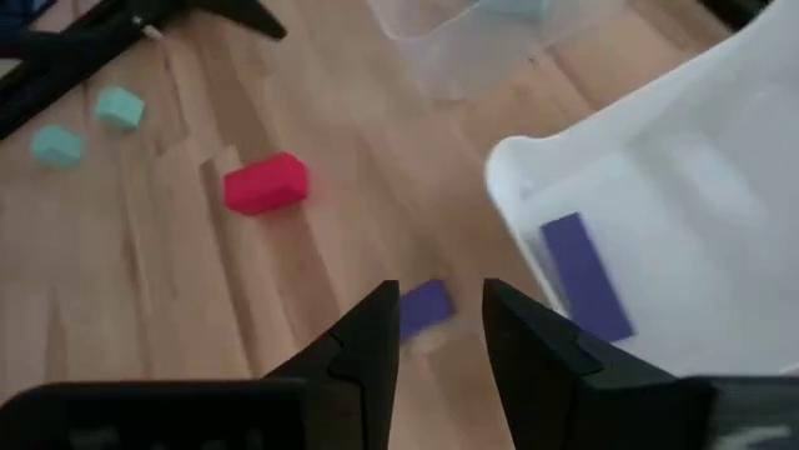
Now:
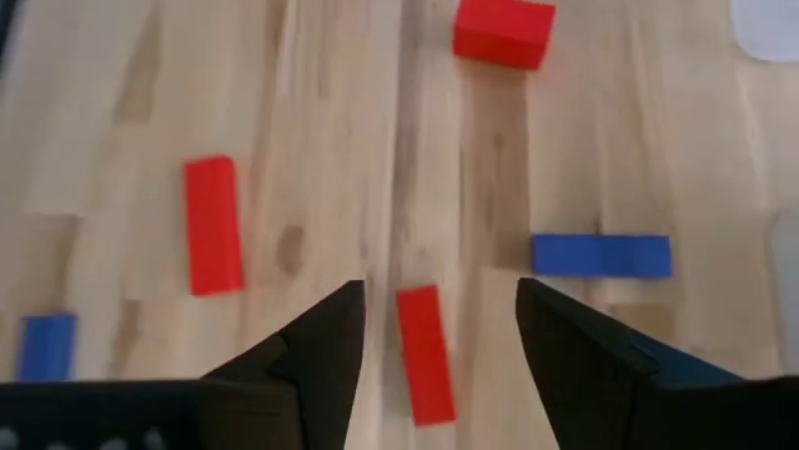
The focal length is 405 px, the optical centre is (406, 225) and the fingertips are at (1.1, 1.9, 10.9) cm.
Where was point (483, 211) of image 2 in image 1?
[308, 324]
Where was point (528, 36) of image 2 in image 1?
[286, 179]
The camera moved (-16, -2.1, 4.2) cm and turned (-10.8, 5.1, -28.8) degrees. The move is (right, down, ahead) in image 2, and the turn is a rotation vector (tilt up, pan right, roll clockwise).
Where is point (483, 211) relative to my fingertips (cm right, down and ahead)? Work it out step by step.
Match in image 1: (308, 324)
Lens distortion: small
Corrected for the turn = (308, 324) rotated by (10.8, -5.1, 28.8) degrees = (255, 182)
Parallax in x = 255 − 483 = -228 px
Pixels from centre = 255 − 406 = -151 px
Depth = (focal length × move right − pixels from centre × move ahead) ÷ parallax = (405 × (-16) − (-151) × 4.2) ÷ (-228) = (-6480 − (-634.2)) ÷ (-228) = -5845.8 ÷ (-228) = 25.6 cm
Right of the camera = (x − centre x) × depth ÷ focal length = (483 − 406) × 25.6 ÷ 405 = 4.9 cm
Down from the camera = (y − centre y) × depth ÷ focal length = (211 − 225) × 25.6 ÷ 405 = -0.9 cm
From the fingertips = (right, down, depth) − fingertips = (4.9, -0.9, 25.6) − (1.1, 1.9, 10.9) = (3.8, -2.8, 14.7) cm
Between the fingers? no
